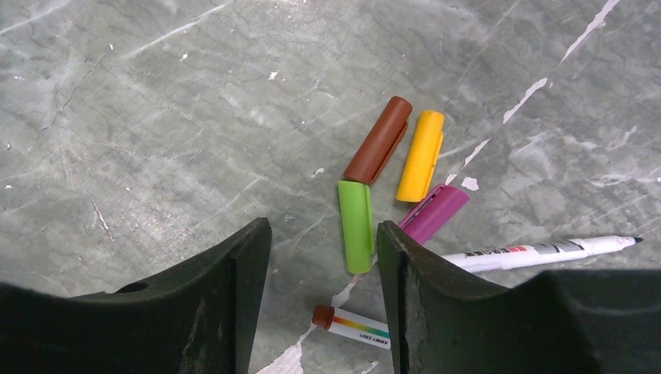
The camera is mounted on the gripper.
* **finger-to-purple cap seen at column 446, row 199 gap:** 6 cm
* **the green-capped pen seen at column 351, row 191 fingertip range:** 2 cm
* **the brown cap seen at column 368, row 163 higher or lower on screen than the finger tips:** higher
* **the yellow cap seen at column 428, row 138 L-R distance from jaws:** right by 5 cm
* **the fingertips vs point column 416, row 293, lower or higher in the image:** higher
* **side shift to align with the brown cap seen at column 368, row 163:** right by 2 cm
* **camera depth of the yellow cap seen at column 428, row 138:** 15 cm
